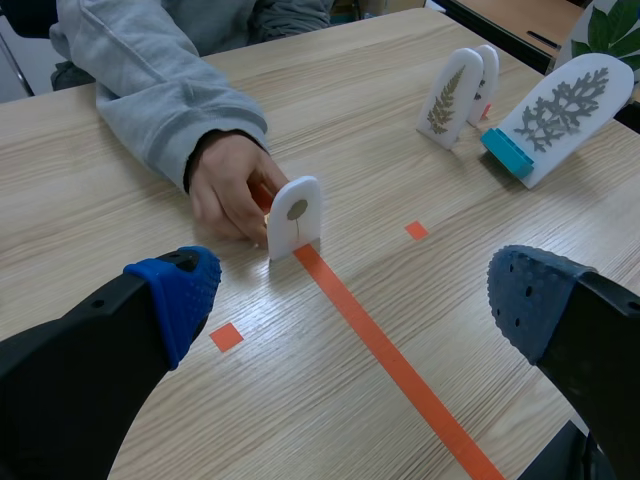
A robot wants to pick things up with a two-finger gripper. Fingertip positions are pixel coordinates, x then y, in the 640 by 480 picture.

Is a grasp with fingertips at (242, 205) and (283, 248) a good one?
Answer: No

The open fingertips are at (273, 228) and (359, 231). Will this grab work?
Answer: No

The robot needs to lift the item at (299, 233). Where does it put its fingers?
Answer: [[252, 225], [331, 197]]

